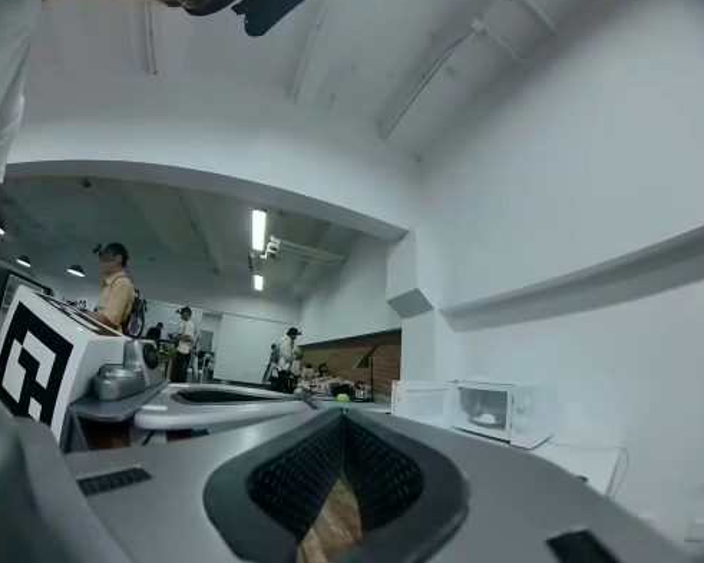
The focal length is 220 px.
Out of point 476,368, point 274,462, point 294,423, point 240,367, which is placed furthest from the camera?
point 240,367

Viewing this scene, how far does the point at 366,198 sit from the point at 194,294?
5771mm

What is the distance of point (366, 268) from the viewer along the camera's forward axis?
3.029m

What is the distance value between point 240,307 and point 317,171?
5209mm

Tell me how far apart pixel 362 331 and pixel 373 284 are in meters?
0.626

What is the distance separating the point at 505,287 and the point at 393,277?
0.937 meters

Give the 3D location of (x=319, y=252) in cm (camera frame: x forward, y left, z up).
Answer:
(381.6, 58.5, 51.5)

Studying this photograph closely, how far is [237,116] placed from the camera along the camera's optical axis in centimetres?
142.2

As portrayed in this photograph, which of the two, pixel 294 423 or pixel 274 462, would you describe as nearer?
pixel 274 462

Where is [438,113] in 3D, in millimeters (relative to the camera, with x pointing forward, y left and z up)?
(1676, -781, 1557)

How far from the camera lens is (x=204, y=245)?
4.633m

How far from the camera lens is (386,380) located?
2.229 m

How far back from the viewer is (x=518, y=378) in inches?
37.84

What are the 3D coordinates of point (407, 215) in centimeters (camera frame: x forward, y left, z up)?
(183.5, -48.5, 58.0)

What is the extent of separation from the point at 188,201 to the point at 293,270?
2745mm

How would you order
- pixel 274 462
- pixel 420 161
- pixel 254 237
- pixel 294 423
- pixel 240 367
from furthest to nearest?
1. pixel 240 367
2. pixel 254 237
3. pixel 420 161
4. pixel 294 423
5. pixel 274 462

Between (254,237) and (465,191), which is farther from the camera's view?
(254,237)

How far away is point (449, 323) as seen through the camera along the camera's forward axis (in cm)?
150.6

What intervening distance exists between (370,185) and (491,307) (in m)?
1.317

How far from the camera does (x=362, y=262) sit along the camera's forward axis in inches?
127.20

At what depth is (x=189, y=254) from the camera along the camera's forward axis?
5.006 meters

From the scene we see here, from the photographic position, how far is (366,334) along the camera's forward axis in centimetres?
259.6

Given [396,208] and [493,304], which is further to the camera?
[396,208]
